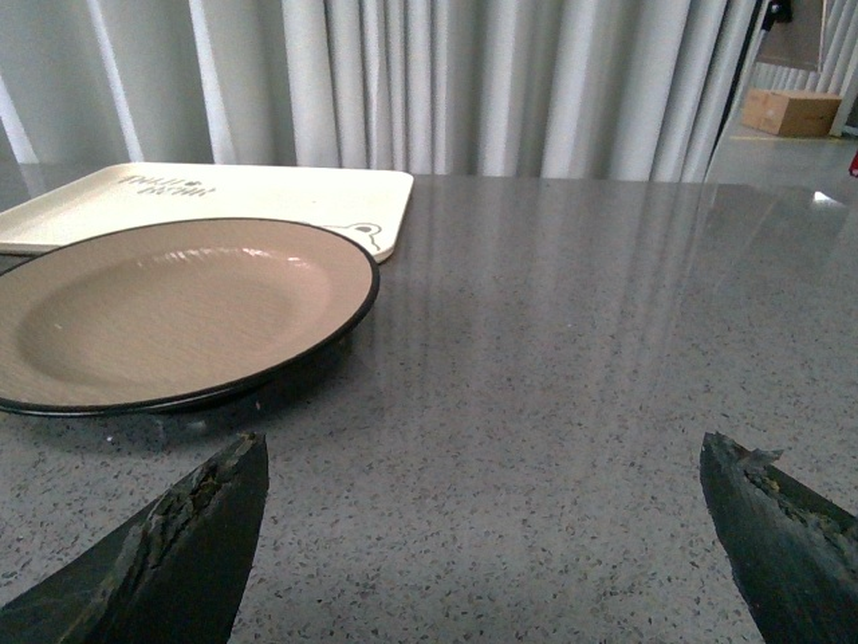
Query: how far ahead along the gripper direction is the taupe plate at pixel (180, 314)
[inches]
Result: 8.6 inches from the fingertips.
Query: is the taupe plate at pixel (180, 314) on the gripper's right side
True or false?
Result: false
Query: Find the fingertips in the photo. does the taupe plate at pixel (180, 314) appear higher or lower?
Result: In the photo, the taupe plate at pixel (180, 314) appears higher than the fingertips.
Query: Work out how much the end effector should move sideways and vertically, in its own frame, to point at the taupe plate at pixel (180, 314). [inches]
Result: Move the gripper 6.5 inches to the left and 3.6 inches down.
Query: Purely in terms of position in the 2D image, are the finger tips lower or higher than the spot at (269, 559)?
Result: The finger tips are higher in the 2D image.
